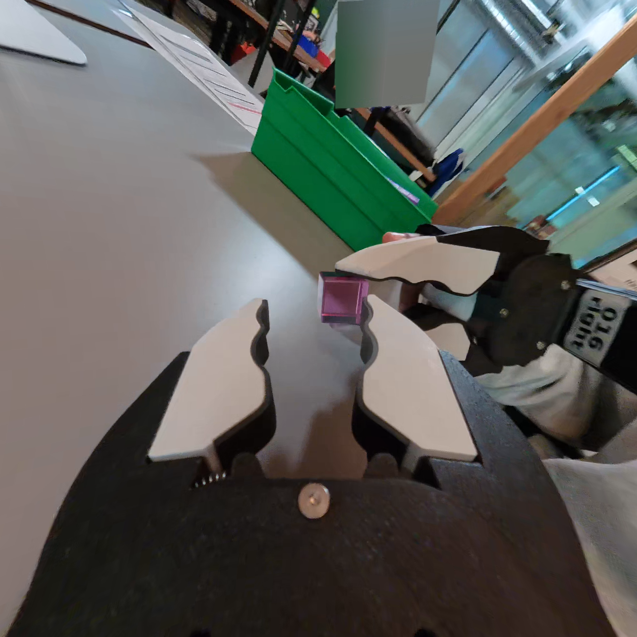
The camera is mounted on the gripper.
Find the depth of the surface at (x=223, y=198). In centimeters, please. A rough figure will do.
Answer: 28 centimeters.
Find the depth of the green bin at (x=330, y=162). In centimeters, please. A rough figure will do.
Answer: 35 centimeters.
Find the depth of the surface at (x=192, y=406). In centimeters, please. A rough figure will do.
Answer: 7 centimeters.
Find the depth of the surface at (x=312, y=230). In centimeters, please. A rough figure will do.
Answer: 36 centimeters.
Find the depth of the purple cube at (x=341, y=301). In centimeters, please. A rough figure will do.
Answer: 15 centimeters.
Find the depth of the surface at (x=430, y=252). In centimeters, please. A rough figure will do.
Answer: 14 centimeters.
